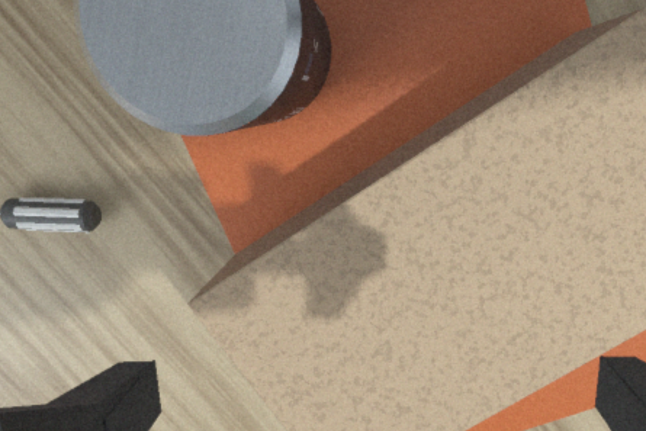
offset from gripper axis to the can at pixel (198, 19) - 0.057 m left and 0.083 m up
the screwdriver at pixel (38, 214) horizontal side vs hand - Left
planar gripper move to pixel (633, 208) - 0.104 m right and 0.015 m up
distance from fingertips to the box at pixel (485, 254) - 0.120 m
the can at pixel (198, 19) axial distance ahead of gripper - 0.082 m
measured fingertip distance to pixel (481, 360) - 0.131 m
